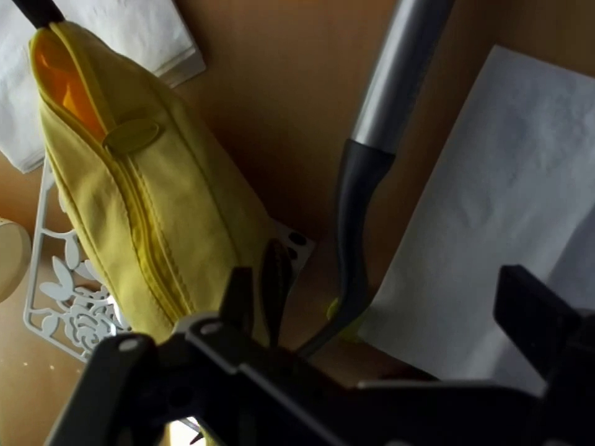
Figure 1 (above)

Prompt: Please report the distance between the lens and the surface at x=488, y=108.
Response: around 21.3 centimetres

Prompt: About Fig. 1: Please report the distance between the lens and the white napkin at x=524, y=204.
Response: around 21.8 centimetres

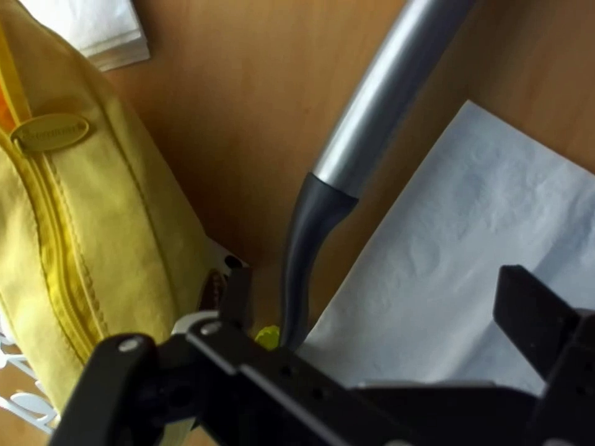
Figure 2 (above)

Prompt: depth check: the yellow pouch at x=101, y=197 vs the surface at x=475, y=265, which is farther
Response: the surface at x=475, y=265

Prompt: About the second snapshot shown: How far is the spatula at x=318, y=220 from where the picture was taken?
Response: around 19.1 centimetres

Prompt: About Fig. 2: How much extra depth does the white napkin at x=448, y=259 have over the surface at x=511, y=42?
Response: around 3.1 centimetres

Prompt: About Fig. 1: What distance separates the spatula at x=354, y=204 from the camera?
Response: around 21.1 centimetres

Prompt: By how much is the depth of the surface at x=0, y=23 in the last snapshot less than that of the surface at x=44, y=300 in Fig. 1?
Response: 15.4 centimetres

